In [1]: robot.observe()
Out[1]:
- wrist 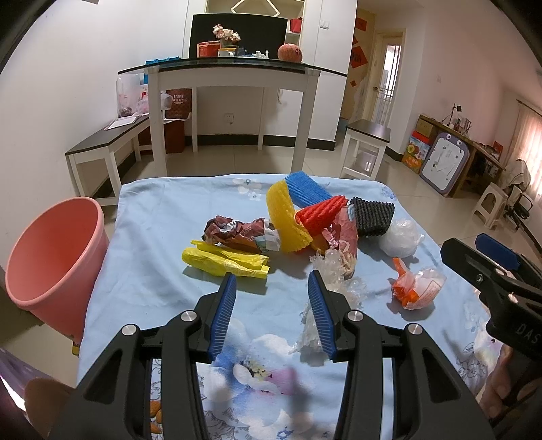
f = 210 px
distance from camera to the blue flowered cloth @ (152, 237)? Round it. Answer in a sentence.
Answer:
Judging by eye, the blue flowered cloth @ (152, 237) is 0.24 metres from the camera.
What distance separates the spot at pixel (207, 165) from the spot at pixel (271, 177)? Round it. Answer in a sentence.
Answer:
Going straight from the spot at pixel (207, 165) to the spot at pixel (271, 177) covers 1.32 metres.
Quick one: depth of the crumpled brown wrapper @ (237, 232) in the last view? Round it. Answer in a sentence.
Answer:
Seen from the camera, the crumpled brown wrapper @ (237, 232) in the last view lies at a depth of 0.22 metres.
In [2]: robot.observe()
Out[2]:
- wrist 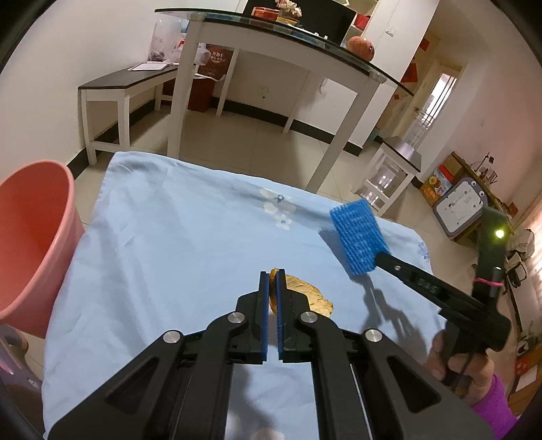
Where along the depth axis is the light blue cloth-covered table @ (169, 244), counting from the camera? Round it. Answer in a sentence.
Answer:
The z-distance from the camera to the light blue cloth-covered table @ (169, 244) is 0.19 metres.
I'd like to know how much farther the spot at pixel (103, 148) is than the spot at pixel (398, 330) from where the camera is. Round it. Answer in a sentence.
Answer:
Along the optical axis, the spot at pixel (103, 148) is offset behind the spot at pixel (398, 330) by 0.53 metres.
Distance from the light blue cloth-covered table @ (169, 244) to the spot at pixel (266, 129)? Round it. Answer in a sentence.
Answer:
The straight-line distance between the spot at pixel (266, 129) and the light blue cloth-covered table @ (169, 244) is 1.67 metres.
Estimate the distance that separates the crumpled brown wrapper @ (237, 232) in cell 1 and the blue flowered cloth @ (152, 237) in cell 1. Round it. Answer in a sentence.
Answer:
distance from the crumpled brown wrapper @ (237, 232) in cell 1 to the blue flowered cloth @ (152, 237) in cell 1 is roughly 0.12 metres
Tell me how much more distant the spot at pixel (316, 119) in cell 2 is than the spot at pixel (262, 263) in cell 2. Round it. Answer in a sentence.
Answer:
The range offset of the spot at pixel (316, 119) in cell 2 beyond the spot at pixel (262, 263) in cell 2 is 1.53 metres.
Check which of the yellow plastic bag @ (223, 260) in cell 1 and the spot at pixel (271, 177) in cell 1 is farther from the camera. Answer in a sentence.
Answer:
For the yellow plastic bag @ (223, 260) in cell 1 versus the spot at pixel (271, 177) in cell 1, the deeper object is the spot at pixel (271, 177) in cell 1.
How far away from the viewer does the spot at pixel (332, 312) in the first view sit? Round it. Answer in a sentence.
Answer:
Along the camera's viewing axis, the spot at pixel (332, 312) in the first view is 0.08 metres out.
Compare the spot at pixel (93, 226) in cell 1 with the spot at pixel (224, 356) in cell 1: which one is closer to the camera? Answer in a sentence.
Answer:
Of the spot at pixel (93, 226) in cell 1 and the spot at pixel (224, 356) in cell 1, nearest the camera position is the spot at pixel (224, 356) in cell 1.
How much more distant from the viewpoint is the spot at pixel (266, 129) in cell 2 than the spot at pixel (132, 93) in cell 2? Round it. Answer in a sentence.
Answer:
The camera's distance to the spot at pixel (266, 129) in cell 2 is greater than its distance to the spot at pixel (132, 93) in cell 2 by 1.05 metres.
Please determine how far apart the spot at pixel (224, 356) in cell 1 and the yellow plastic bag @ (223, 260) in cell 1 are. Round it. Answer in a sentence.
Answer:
The distance from the spot at pixel (224, 356) in cell 1 to the yellow plastic bag @ (223, 260) in cell 1 is 0.10 metres.
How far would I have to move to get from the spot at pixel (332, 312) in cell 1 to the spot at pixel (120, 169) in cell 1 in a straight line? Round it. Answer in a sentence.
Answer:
The Euclidean distance from the spot at pixel (332, 312) in cell 1 to the spot at pixel (120, 169) in cell 1 measures 1.73 metres.
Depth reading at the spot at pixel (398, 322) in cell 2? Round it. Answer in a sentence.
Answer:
The spot at pixel (398, 322) in cell 2 sits 0.21 metres from the camera.
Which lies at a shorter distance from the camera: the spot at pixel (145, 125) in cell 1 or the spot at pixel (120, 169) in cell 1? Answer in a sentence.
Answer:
When the spot at pixel (145, 125) in cell 1 and the spot at pixel (120, 169) in cell 1 are compared by distance to the camera, the closer is the spot at pixel (145, 125) in cell 1.
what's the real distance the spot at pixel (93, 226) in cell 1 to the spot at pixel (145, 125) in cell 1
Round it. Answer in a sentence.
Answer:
The spot at pixel (145, 125) in cell 1 lies at a distance from the spot at pixel (93, 226) in cell 1 of about 1.15 metres.
